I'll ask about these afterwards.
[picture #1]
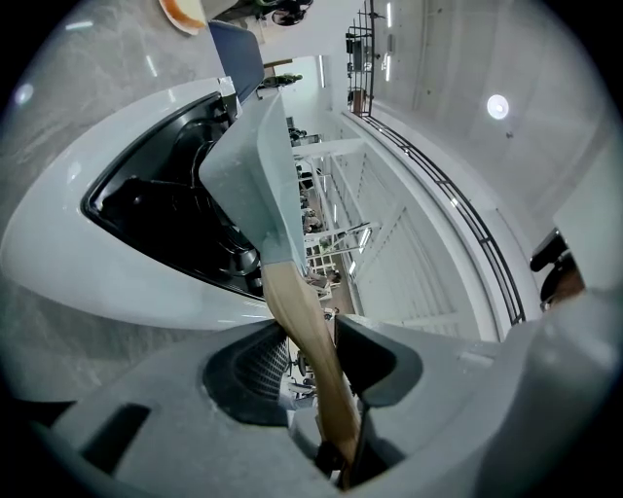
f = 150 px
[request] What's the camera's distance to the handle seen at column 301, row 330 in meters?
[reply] 0.091 m
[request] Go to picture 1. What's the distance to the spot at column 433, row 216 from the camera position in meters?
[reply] 1.591 m
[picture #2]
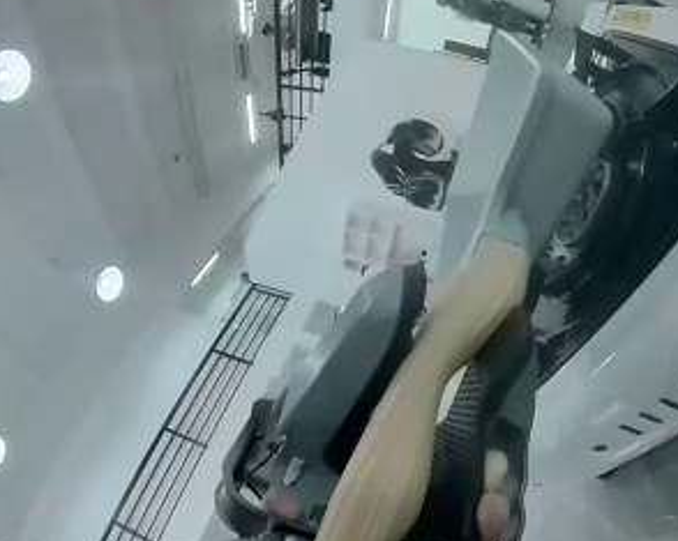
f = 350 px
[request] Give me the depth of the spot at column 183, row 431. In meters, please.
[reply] 3.930 m
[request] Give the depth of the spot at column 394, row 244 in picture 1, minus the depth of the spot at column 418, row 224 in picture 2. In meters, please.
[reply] -1.174 m
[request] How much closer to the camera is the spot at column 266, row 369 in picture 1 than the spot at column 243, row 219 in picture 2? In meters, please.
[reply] 6.361 m
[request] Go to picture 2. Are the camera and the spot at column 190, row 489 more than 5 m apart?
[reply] no
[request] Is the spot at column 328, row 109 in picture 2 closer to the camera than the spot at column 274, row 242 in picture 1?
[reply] no
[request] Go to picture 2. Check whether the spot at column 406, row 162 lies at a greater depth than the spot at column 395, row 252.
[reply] no
